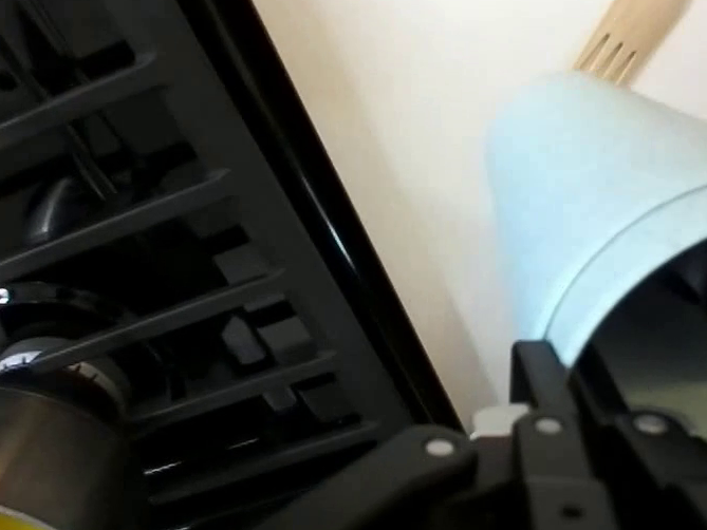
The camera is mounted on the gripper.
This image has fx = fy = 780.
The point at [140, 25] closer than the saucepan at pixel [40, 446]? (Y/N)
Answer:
Y.
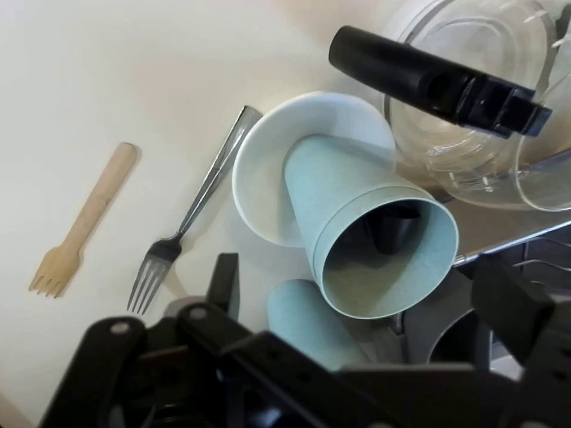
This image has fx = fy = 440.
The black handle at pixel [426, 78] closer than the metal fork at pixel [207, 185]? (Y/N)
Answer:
Y.
